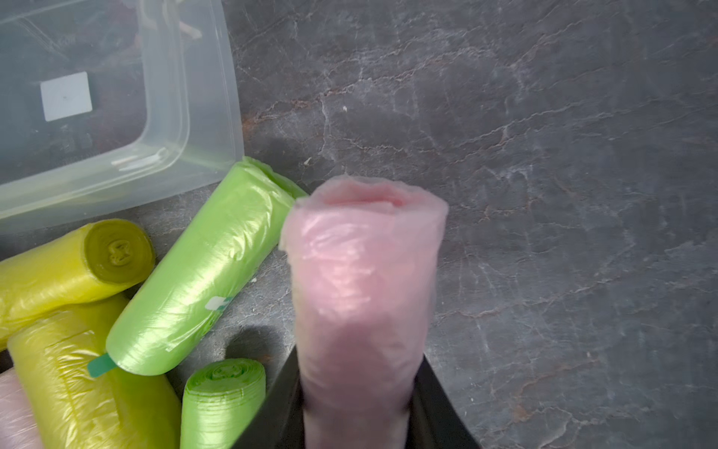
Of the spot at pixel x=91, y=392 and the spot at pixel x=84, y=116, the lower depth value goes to the spot at pixel x=91, y=392.
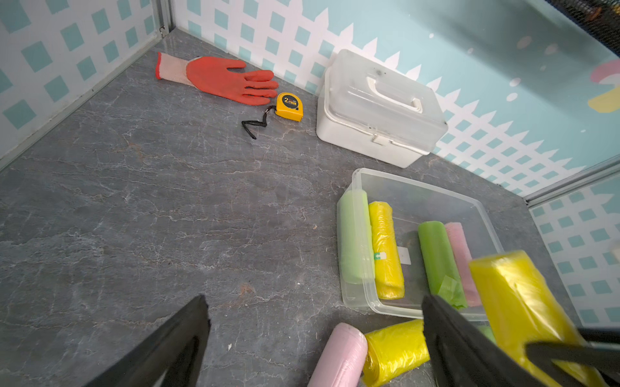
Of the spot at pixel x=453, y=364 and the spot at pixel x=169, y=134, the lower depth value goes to the spot at pixel x=453, y=364.
